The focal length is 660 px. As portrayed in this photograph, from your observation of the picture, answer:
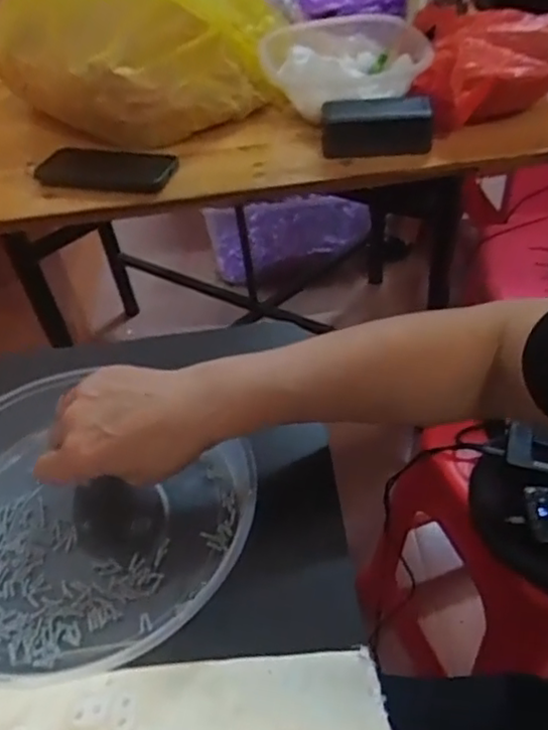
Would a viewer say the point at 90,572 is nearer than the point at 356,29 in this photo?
Yes

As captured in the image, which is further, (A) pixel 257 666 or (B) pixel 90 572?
(B) pixel 90 572

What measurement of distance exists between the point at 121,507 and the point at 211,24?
67.2cm

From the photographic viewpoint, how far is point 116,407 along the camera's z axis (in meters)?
0.412

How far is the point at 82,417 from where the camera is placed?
1.333ft

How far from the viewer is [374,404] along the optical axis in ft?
1.428

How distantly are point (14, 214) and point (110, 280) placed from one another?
932mm

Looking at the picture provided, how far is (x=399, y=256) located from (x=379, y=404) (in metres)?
1.661

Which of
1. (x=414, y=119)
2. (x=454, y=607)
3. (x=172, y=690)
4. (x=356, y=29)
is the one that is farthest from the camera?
(x=454, y=607)

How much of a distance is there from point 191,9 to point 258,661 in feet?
2.566

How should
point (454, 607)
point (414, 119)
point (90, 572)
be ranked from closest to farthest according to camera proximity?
1. point (90, 572)
2. point (414, 119)
3. point (454, 607)

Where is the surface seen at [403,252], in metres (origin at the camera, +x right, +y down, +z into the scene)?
(0.395, -0.342, 2.025)

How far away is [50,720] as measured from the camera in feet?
1.170

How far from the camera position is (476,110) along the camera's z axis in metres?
0.814

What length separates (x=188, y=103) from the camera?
86.2 centimetres

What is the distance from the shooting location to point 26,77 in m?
0.888

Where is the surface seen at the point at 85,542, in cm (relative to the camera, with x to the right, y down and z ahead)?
(-12.6, 11.8, 44.1)

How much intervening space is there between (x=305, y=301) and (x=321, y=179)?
104.6cm

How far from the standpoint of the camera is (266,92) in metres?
0.918

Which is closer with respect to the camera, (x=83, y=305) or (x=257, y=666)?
(x=257, y=666)

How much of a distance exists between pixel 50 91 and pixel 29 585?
66.7 centimetres

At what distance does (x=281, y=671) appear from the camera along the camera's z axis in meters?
0.369

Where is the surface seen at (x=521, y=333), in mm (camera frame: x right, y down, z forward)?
(153, -19, 407)
